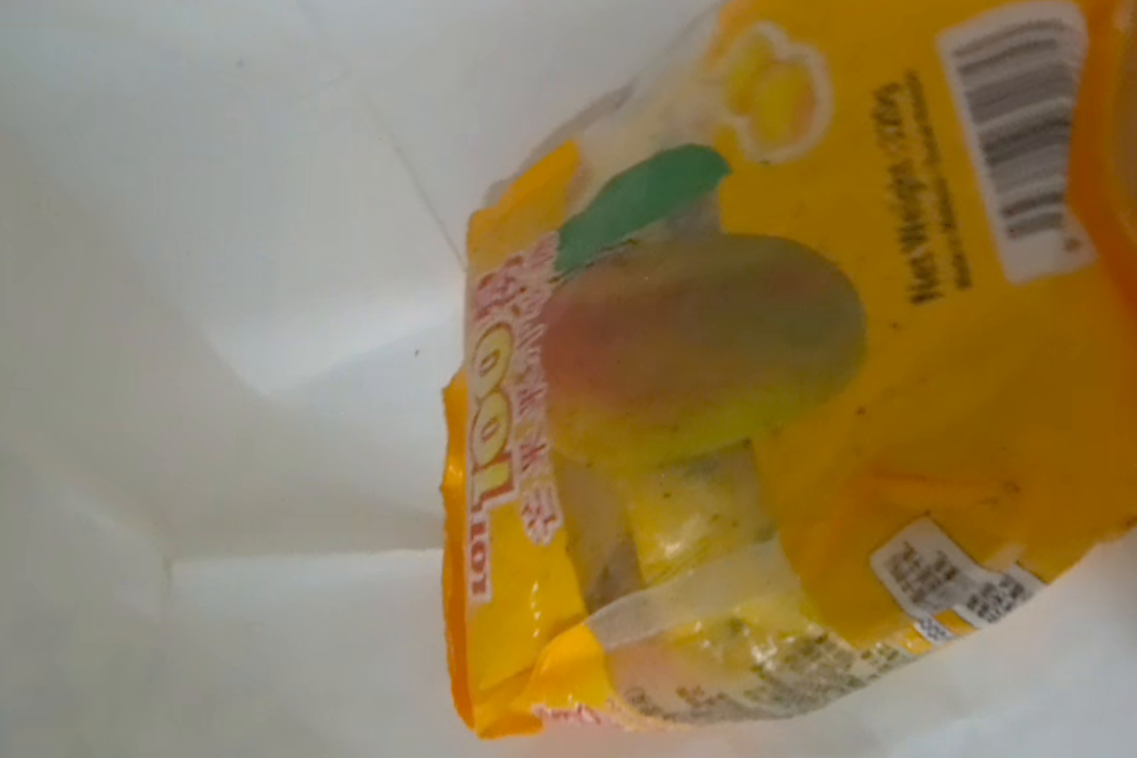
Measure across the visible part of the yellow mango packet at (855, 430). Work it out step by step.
True size: about 12.4 cm
Opposite edges: (680, 63), (955, 639)
Size in the image = sqrt((955 - 680)^2 + (639 - 63)^2) = 638 px
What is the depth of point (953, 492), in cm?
14.4
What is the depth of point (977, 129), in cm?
15.3
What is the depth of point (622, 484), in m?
0.173
